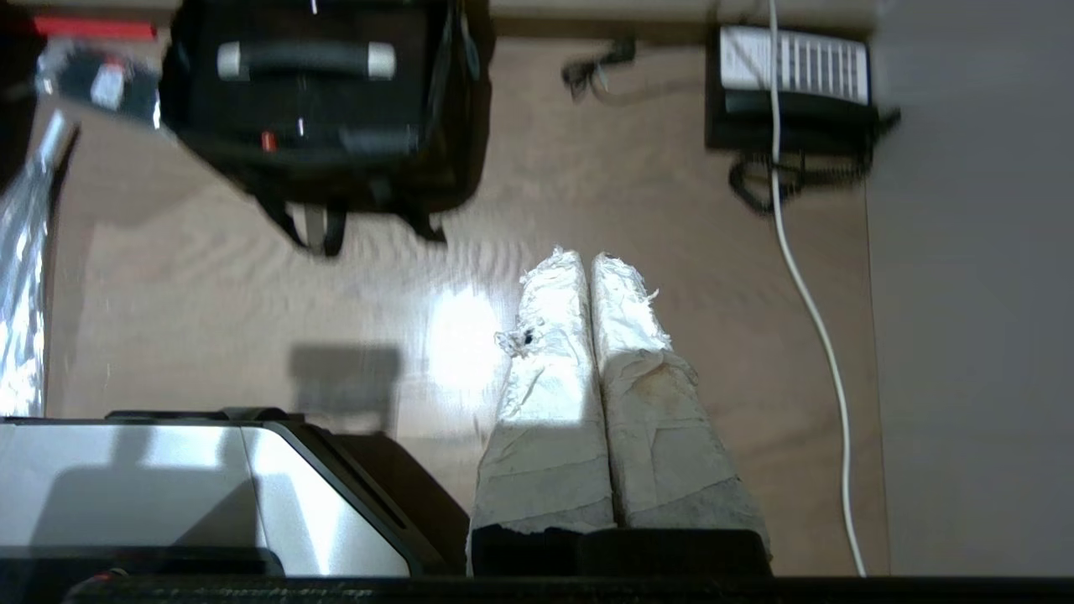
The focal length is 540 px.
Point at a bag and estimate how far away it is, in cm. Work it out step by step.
Pixel: (319, 99)
Edge pixels: (169, 127), (473, 127)
Span in the image = 473 − 169 = 304 px
True span ≈ 33.4 cm
Depth = focal length × true span / span in the image = 540 × 33.4 / 304 = 59.3 cm
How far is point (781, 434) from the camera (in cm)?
67.9
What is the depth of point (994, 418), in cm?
51.1
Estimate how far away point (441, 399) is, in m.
0.688
